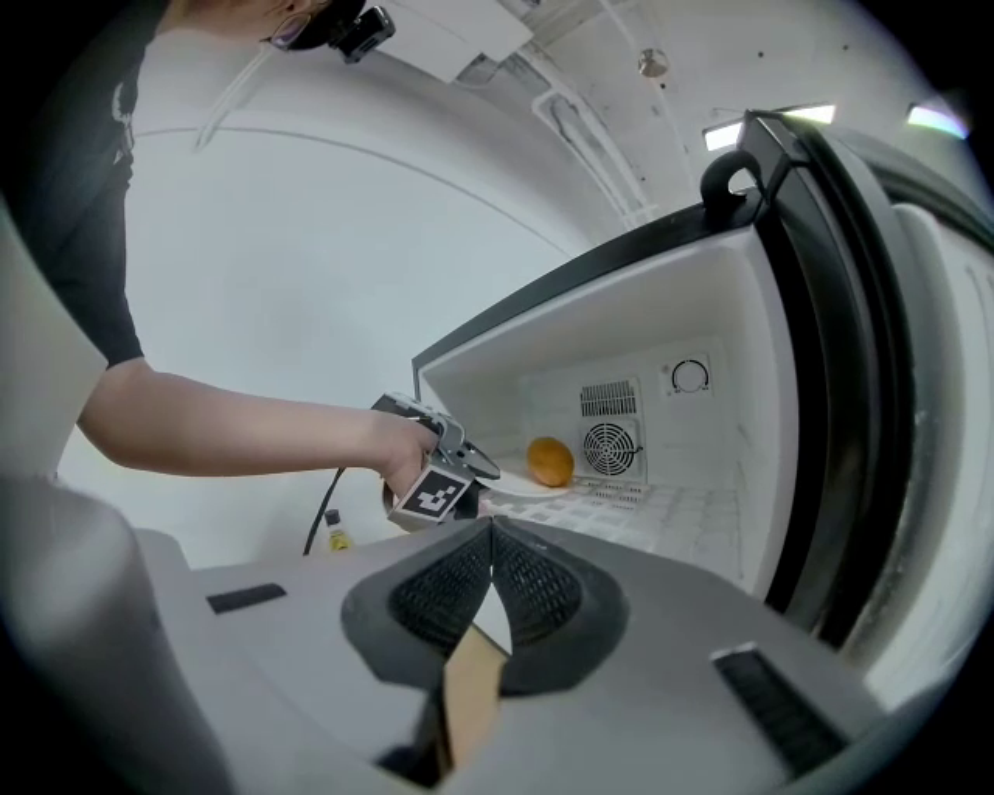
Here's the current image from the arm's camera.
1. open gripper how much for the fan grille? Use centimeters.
7.9 centimetres.
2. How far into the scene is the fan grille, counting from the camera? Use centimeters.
31.6 centimetres.
